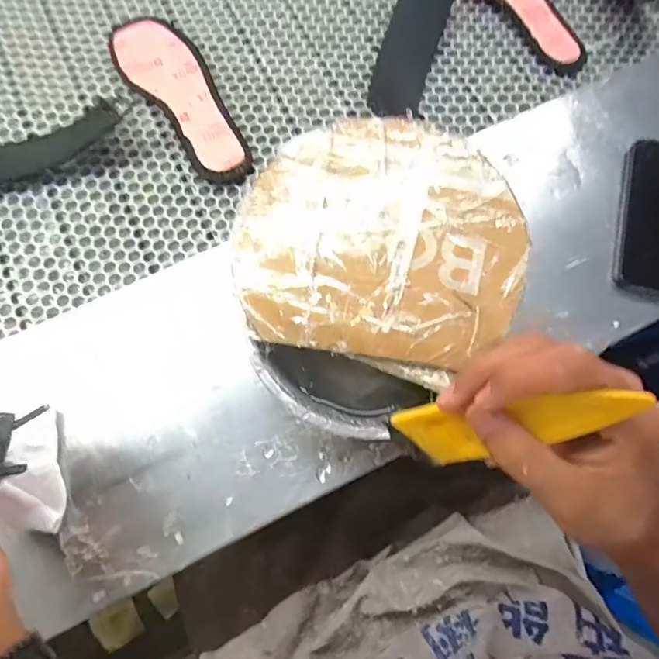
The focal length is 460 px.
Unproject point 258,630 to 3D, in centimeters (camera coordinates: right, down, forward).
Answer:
(-7.0, 29.8, 45.6)

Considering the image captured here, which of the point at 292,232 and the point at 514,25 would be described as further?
the point at 514,25

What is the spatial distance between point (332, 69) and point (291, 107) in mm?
69

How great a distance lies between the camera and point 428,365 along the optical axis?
0.336m

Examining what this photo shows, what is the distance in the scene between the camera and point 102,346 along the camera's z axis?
0.429 meters

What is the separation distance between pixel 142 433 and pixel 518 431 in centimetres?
30.8

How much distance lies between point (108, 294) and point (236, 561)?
303 mm

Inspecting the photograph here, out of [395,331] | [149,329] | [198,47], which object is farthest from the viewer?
[198,47]

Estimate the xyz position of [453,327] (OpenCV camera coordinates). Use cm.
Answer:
(9.1, -0.1, 33.7)

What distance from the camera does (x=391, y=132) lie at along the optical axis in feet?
1.257

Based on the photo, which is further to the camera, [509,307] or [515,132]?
[515,132]

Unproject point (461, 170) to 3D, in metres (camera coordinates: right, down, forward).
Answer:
(0.105, -0.126, 0.367)

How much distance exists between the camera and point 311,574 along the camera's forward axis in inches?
19.11

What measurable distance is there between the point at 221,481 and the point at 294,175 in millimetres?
257

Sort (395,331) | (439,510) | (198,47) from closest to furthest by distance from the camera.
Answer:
(395,331) < (439,510) < (198,47)

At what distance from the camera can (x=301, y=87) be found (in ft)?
1.690

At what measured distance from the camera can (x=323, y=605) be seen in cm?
46.3

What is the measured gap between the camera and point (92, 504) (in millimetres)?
374

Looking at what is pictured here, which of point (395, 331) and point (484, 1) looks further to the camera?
point (484, 1)

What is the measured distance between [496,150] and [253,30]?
1.038 ft

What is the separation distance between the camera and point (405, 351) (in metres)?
0.335

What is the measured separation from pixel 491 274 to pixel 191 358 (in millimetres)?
263

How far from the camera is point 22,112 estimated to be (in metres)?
0.510
